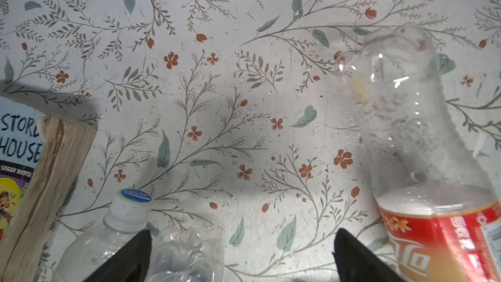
**If a photographer sorted just the bottle at (440, 210) and the book into near and far layers, would the book go in the foreground or the background?**
The background.

**To push the book off the farther of the photo's left and right edges, which side of it do I poke, left or right?**
Left.

**Treating the picture as a map oriented with south at the top, which is further south: the bottle at (440, 210) or the book?**
The book.

**Which fits the blank to make this false, farther from or closer to: 'the bottle at (440, 210) is ___ the camera than the book'?**
Farther from.

**If the bottle at (440, 210) is tapped gently on its right side as the camera sees it, so it shifts a bit, are the book and the bottle at (440, 210) further apart or closer together afterwards?**
Closer together.

**Reading the photo as a north-up map, which of the bottle at (440, 210) or the book would you reach first when walking in from its northern edge?**
The book.

